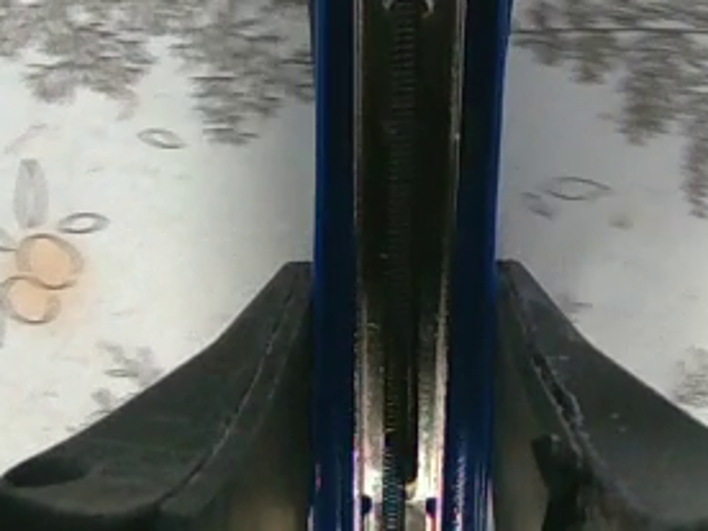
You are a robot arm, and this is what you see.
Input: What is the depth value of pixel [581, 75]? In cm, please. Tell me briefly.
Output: The distance from the camera to pixel [581, 75] is 14.0 centimeters.
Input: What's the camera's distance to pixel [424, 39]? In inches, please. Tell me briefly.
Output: Pixel [424, 39] lies at roughly 4.4 inches from the camera.
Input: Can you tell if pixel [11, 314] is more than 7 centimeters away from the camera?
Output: Yes
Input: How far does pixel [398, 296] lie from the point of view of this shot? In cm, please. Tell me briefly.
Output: Pixel [398, 296] sits 12.5 centimeters from the camera.
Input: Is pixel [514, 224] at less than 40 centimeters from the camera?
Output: Yes
